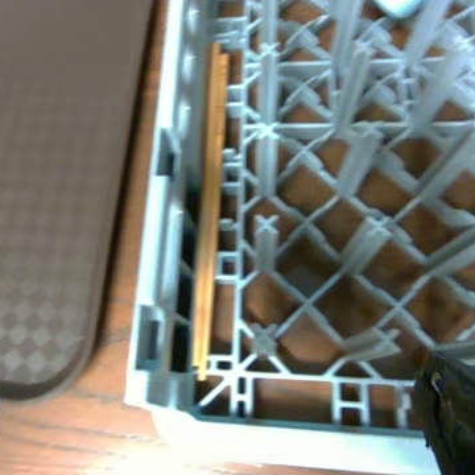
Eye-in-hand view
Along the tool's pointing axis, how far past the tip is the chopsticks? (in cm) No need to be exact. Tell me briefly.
It's 21 cm.
